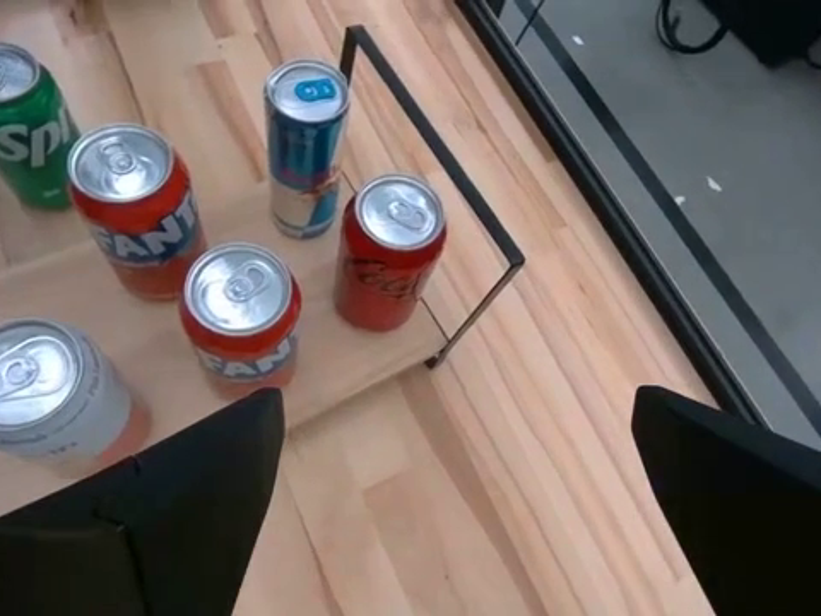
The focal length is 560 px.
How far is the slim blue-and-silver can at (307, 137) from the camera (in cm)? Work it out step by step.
True span ~ 8.4 cm
Edge pixels: (307, 60), (307, 190)
Span in the image = 190 - 60 = 130 px
Depth = focal length * true span / span in the image = 560 * 8.4 / 130 = 36.2 cm
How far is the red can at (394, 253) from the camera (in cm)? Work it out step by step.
True span ~ 6.1 cm
Edge pixels: (341, 247), (436, 258)
Span in the image = sqrt((436 - 341)**2 + (258 - 247)**2) = 96 px
Depth = focal length * true span / span in the image = 560 * 6.1 / 96 = 35.6 cm
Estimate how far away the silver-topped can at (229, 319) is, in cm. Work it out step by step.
True span ~ 6.0 cm
Edge pixels: (182, 319), (298, 319)
Span in the image = 298 - 182 = 116 px
Depth = focal length * true span / span in the image = 560 * 6.0 / 116 = 29.0 cm
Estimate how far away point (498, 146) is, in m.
0.601
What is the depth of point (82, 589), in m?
0.052
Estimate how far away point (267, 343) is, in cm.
29.8
